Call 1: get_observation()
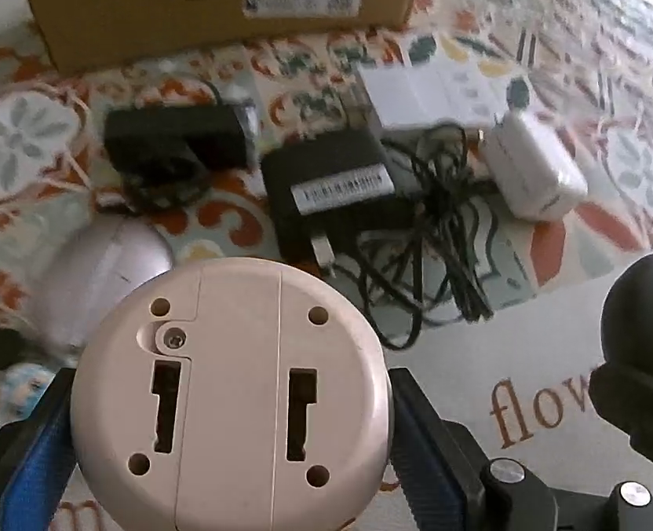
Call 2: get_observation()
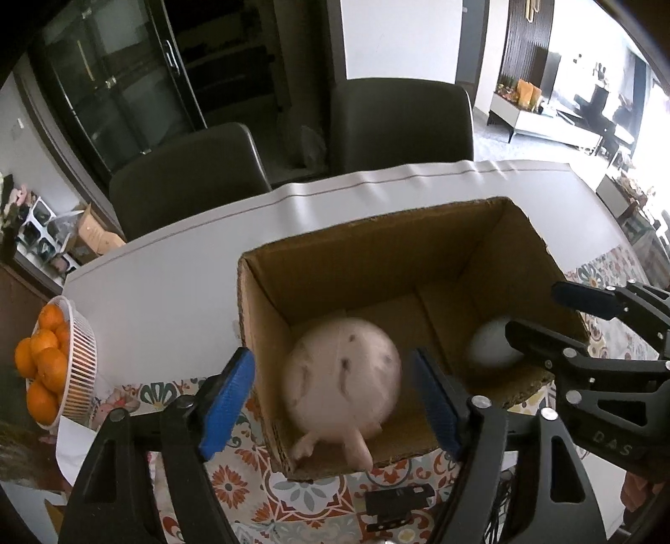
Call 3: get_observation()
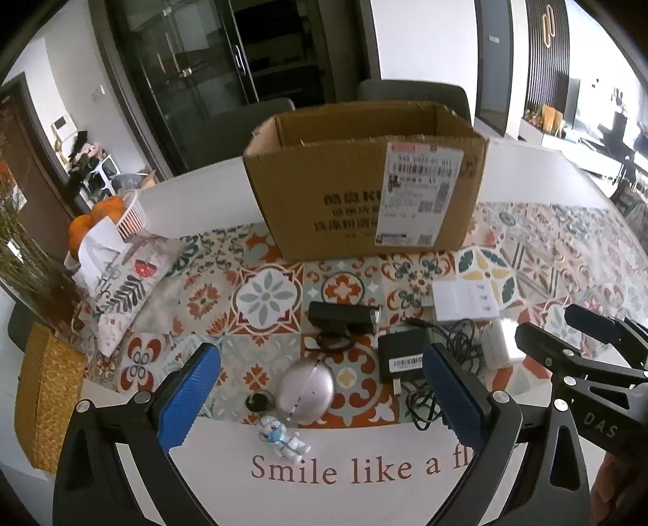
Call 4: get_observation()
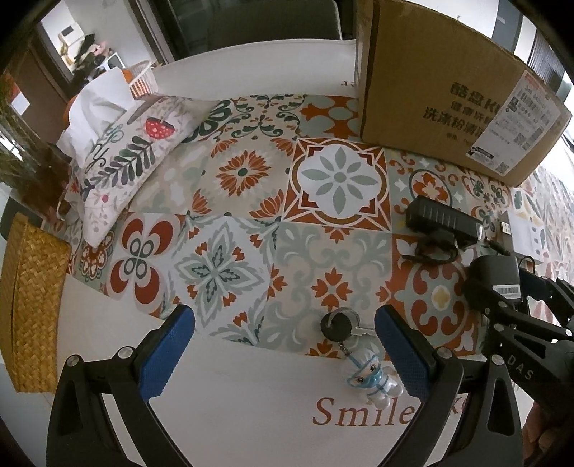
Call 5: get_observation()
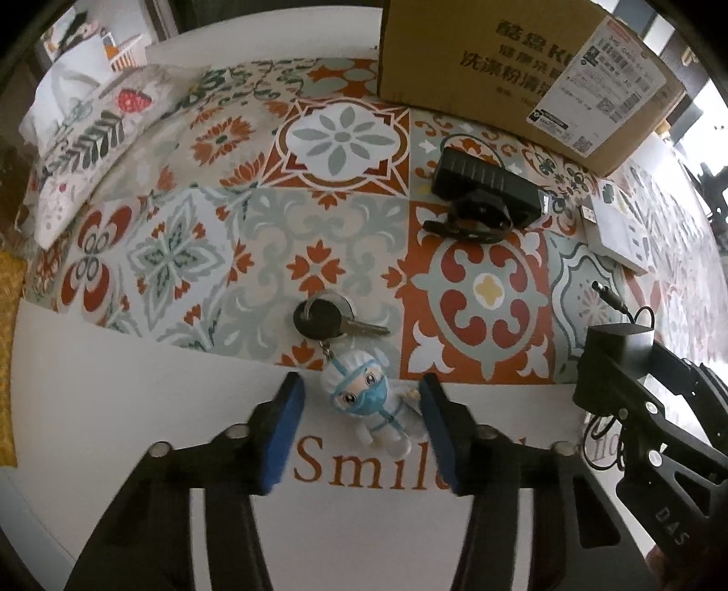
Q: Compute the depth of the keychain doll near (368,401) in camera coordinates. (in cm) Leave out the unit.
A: 10.2
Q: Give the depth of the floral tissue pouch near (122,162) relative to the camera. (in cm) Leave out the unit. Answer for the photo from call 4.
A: 17.9
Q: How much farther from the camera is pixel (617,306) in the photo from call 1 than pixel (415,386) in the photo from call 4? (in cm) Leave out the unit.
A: 6.7
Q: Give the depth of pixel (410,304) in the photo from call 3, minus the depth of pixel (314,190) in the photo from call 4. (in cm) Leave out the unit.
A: 6.9
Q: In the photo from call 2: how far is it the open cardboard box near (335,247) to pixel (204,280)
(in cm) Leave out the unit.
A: 25.4
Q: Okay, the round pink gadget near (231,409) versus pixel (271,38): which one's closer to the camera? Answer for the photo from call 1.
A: round pink gadget near (231,409)
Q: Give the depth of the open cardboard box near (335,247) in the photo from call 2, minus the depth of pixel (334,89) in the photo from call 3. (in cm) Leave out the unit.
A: -105.9
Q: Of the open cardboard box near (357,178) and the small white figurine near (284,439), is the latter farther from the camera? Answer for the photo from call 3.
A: No
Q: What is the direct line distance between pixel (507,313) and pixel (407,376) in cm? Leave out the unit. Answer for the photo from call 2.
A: 12.9
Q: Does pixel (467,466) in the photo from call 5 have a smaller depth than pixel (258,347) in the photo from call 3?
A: Yes
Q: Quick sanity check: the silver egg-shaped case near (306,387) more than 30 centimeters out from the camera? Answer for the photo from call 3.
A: No
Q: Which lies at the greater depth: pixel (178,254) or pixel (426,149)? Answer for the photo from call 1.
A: pixel (426,149)
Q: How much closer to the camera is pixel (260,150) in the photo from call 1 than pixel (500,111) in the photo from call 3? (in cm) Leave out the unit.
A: 200.9
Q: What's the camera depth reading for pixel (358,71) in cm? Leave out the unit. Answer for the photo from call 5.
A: 19.2
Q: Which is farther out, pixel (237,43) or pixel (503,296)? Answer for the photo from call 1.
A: pixel (237,43)
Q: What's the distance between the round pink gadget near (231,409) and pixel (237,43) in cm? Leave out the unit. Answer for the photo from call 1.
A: 24.9
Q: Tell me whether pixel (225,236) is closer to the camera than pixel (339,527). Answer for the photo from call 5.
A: No
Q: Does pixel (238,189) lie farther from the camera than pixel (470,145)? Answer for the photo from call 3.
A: Yes
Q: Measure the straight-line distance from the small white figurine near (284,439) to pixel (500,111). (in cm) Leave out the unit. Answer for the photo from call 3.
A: 409.5
